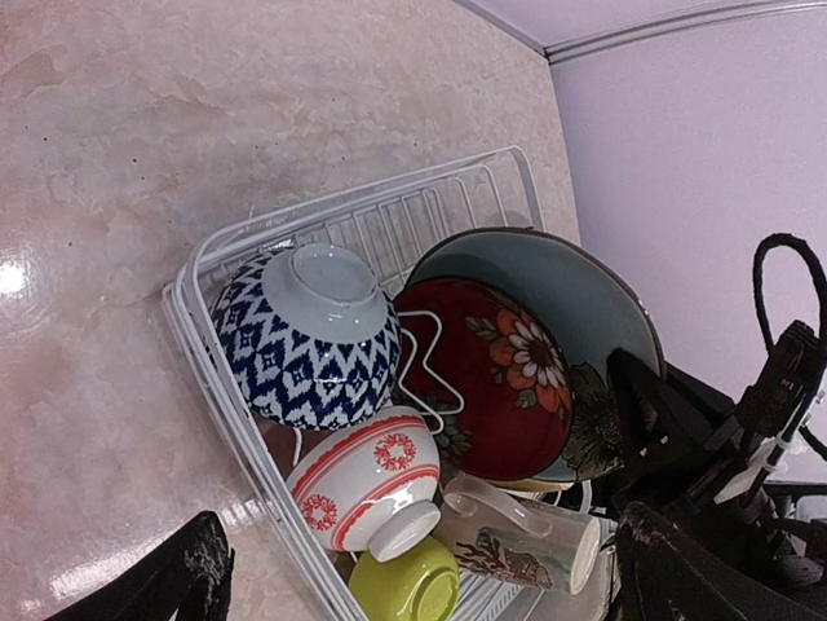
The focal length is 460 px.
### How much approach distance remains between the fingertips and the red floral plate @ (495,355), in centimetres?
Roughly 18.9 centimetres.

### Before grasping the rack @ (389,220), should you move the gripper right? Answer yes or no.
no

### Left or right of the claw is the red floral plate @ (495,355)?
Looks like right.

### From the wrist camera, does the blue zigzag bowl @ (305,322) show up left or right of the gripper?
Pretty sure it's left.

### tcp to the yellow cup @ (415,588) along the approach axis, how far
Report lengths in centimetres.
12.2 centimetres along the approach axis.

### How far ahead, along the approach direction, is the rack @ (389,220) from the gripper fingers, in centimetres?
About 34.1 centimetres, forward only.

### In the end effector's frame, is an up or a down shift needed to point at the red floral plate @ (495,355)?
Go down.

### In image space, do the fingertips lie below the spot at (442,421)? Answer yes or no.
Yes.

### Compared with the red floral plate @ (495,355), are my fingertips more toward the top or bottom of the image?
The fingertips are closer to the bottom edge than the red floral plate @ (495,355).

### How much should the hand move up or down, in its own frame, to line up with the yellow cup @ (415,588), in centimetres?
Move 24.0 centimetres down.

